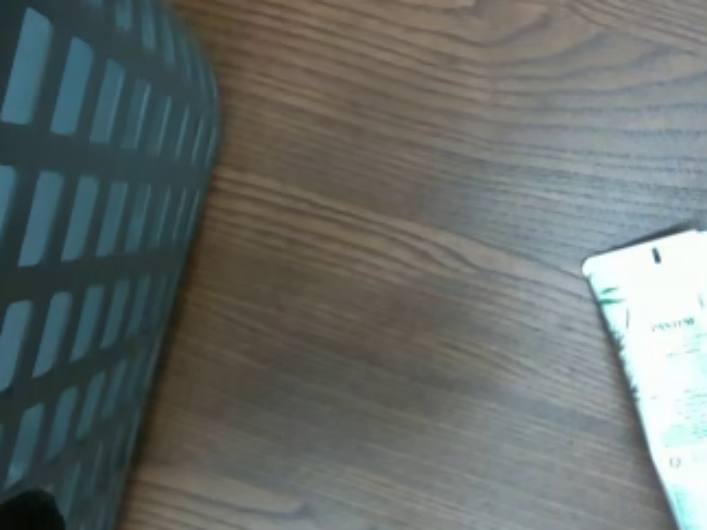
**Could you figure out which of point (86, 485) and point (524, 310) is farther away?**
point (524, 310)

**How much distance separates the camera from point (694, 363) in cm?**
31.9 centimeters

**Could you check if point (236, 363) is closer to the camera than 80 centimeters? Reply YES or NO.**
YES

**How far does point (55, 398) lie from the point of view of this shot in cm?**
24.2 centimeters

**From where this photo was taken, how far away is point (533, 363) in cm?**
36.5 centimeters

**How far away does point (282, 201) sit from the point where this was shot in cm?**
38.1 centimeters

